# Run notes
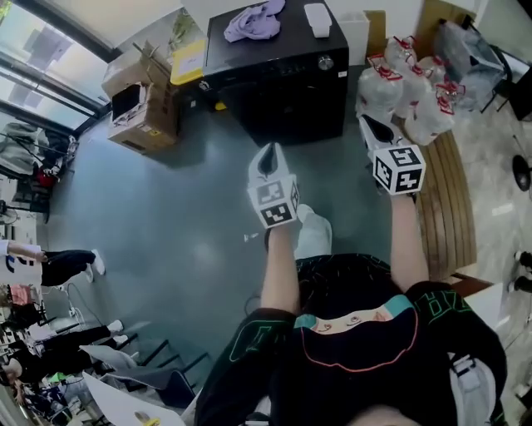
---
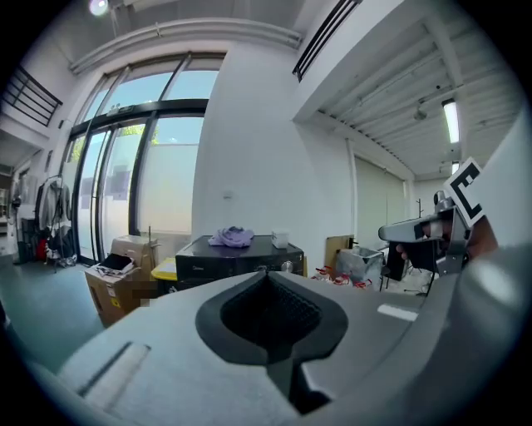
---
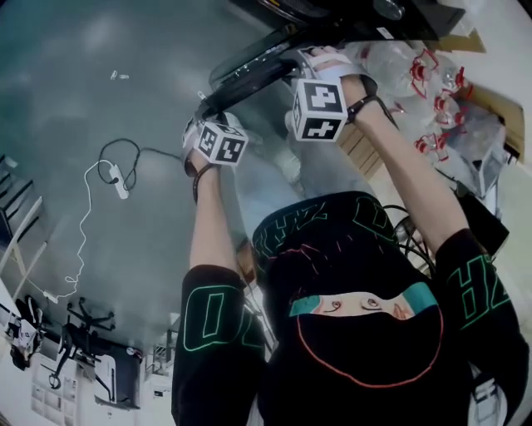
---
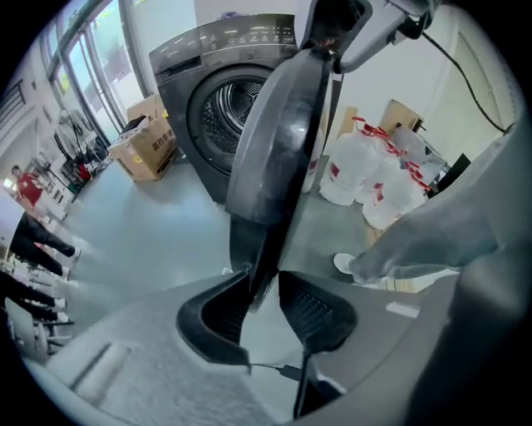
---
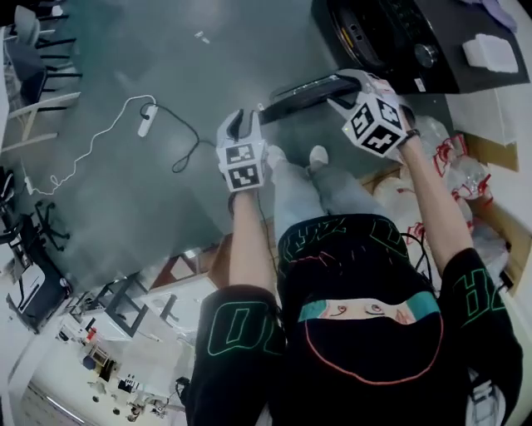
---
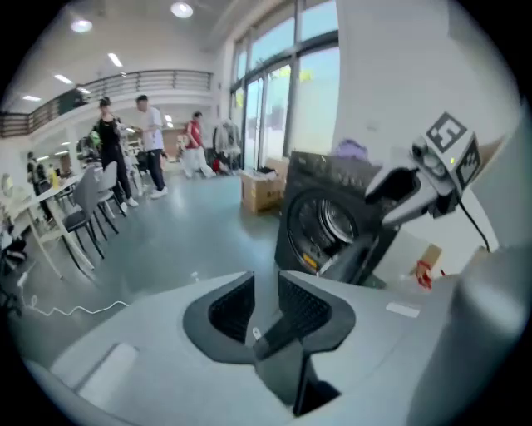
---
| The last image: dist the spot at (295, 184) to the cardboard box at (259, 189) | 0.9 m. |
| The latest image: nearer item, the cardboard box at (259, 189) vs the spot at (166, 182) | The cardboard box at (259, 189). |
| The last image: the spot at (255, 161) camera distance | 2.8 m. |
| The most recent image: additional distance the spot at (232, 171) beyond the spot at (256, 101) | 1.1 m. |
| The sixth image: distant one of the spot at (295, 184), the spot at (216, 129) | The spot at (216, 129). |
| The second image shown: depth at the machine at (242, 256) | 0.5 m. |
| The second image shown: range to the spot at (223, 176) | 1.3 m. |
